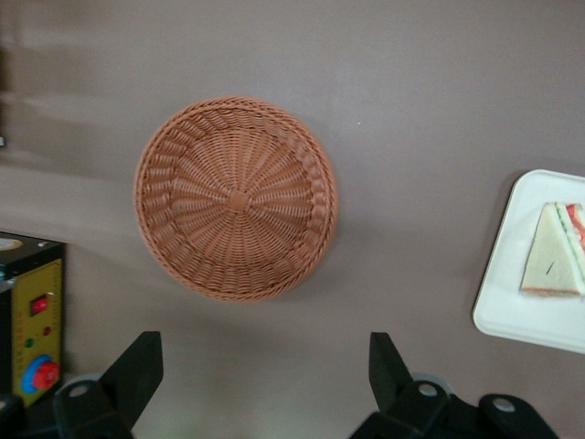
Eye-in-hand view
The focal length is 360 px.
<question>am i right that the spot at (x=35, y=219) is further from camera than the spot at (x=6, y=272)</question>
<answer>Yes.</answer>
<question>Estimate how far from the lens the spot at (x=312, y=19) is. Round it. Spell it out.</question>
<answer>Fifty centimetres.</answer>
<question>How far is the spot at (x=327, y=276) from me, looking through this camera? Round it. Spell it out.</question>
<answer>Fifty-seven centimetres.</answer>
